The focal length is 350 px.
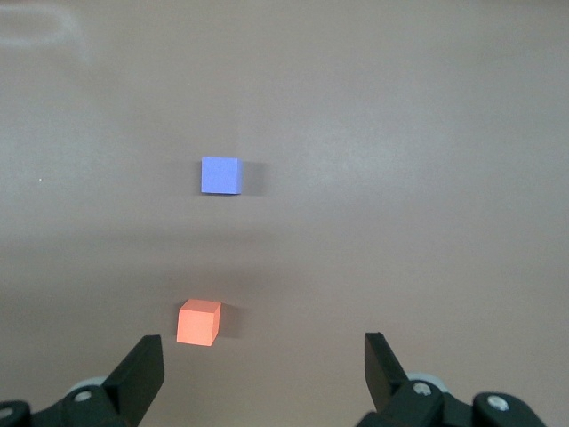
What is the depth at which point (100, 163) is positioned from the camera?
0.632 m

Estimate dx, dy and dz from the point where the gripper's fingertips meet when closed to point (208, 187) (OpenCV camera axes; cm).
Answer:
(-11.9, -10.6, 40.9)

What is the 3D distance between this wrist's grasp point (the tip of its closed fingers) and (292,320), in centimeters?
50.9

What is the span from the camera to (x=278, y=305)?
65.0 cm

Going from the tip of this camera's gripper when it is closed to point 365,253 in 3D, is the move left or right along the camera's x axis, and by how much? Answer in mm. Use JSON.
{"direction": "right", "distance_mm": 157}

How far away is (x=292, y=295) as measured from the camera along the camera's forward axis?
64.8 centimetres

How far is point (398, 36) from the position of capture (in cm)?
60.3

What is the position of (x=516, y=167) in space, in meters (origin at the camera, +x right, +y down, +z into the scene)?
(0.416, -0.086, 0.619)

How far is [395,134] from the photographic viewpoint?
0.618 metres

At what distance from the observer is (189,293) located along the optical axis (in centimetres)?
65.1

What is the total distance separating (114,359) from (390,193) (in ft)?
2.025

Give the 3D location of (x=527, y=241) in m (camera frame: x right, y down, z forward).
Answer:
(0.445, 0.049, 0.630)

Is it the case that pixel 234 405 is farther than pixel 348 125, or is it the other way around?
pixel 234 405

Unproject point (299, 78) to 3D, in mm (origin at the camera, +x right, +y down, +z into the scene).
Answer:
(22, -243, 612)

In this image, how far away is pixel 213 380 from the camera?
0.665m

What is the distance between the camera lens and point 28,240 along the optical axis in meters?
0.647

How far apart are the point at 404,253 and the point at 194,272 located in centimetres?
39.4

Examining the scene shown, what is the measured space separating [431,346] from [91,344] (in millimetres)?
656

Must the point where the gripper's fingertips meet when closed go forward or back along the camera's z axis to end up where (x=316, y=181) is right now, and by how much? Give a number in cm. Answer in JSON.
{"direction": "forward", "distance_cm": 46.5}

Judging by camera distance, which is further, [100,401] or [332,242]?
[332,242]

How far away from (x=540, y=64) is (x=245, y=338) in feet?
2.394

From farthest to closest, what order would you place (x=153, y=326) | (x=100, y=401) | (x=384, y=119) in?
(x=153, y=326)
(x=384, y=119)
(x=100, y=401)

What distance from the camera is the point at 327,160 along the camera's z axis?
62.5 cm

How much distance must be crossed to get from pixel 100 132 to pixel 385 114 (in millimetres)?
521

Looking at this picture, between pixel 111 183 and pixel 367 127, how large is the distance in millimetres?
481

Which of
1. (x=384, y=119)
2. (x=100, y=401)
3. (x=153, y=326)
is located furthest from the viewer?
(x=153, y=326)

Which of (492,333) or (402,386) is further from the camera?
(492,333)
